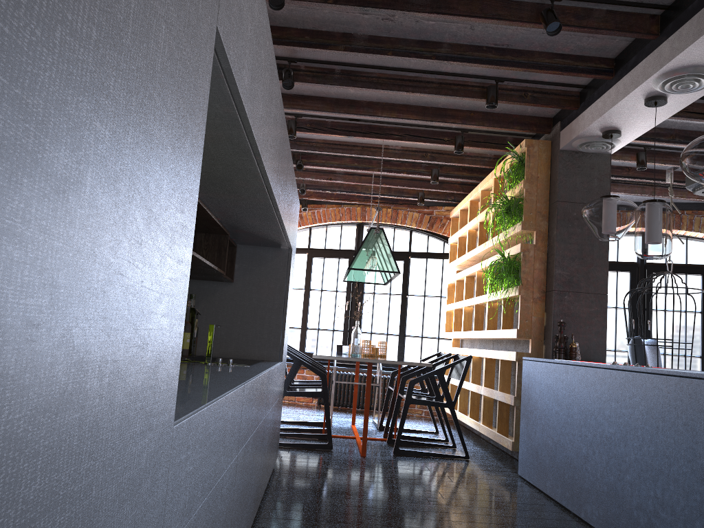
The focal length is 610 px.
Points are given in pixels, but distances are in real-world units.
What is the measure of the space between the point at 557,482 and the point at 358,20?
297 centimetres

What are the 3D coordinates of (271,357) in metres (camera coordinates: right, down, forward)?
(-0.50, 0.56, 3.83)

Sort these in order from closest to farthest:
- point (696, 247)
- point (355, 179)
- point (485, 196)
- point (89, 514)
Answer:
point (89, 514)
point (485, 196)
point (355, 179)
point (696, 247)

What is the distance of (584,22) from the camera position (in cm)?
326

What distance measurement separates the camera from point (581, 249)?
4527 millimetres

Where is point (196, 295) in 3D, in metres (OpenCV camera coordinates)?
(-0.98, 0.18, 3.85)

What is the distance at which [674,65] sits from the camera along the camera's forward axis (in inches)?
125

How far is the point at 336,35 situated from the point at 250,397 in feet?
8.04

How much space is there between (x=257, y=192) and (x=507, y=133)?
3.38 metres

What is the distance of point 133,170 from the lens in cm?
72

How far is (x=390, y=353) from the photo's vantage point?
44720 mm

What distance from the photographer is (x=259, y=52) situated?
5.56ft

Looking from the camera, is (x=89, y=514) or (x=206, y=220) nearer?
(x=89, y=514)

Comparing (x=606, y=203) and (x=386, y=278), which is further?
(x=386, y=278)

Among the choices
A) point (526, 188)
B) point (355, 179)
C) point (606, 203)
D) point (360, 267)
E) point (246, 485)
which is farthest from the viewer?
point (355, 179)

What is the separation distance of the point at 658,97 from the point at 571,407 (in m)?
1.87

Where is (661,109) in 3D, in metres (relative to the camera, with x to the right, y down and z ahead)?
(1.90, -0.97, 3.75)

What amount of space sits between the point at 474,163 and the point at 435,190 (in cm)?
106

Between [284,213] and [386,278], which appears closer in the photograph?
[284,213]

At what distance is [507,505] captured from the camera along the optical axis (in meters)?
3.47

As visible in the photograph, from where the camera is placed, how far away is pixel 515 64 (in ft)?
12.3

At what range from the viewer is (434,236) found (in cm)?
778

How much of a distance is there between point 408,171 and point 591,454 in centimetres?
374
